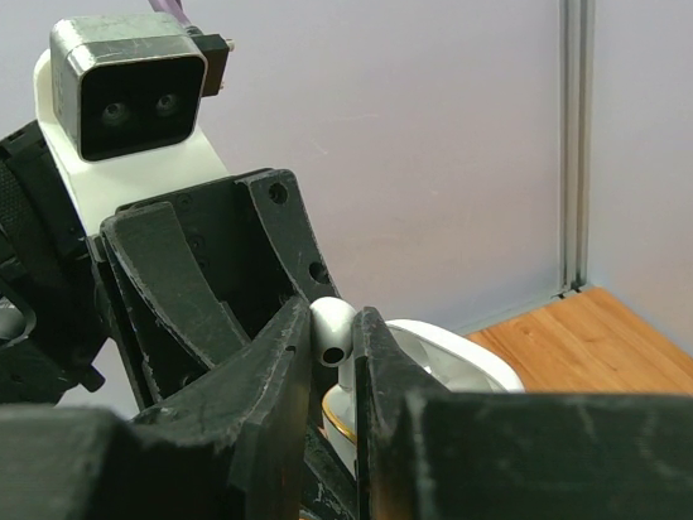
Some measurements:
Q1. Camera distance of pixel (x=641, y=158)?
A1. 0.674 m

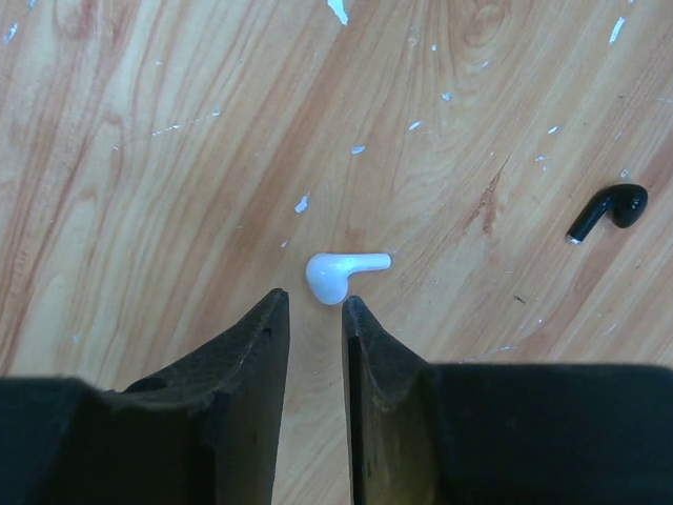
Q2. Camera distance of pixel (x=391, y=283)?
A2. 0.175 m

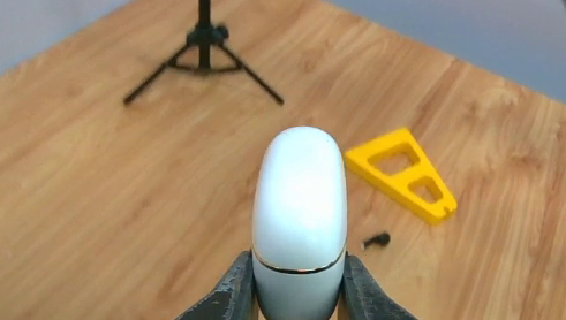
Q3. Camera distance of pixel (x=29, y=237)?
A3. 0.463 m

